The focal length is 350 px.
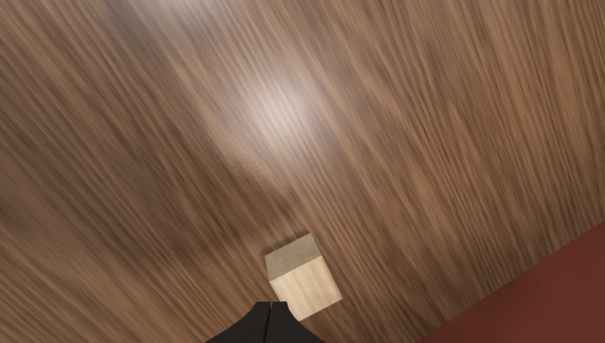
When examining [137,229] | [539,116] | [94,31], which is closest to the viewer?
[94,31]

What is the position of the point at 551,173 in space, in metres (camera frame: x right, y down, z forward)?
(0.154, 0.001, 0.214)

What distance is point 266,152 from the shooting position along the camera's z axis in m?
0.177

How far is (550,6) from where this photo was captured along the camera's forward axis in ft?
0.609

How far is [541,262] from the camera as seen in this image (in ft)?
0.755

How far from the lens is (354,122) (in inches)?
7.15

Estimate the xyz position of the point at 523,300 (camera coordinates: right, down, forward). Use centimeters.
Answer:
(13.7, 8.0, 21.5)

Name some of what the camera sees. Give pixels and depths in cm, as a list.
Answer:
- cube (302, 277): 16.7 cm

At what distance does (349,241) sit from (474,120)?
0.320 ft

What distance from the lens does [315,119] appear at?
0.581ft

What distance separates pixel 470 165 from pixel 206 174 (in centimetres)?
14.8

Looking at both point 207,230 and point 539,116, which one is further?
point 539,116

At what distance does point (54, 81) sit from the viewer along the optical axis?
0.151 meters

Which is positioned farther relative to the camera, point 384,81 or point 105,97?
point 384,81

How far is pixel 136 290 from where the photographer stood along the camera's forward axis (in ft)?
0.599

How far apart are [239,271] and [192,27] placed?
126 millimetres

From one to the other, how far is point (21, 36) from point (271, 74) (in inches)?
4.12

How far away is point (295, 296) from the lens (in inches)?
6.66
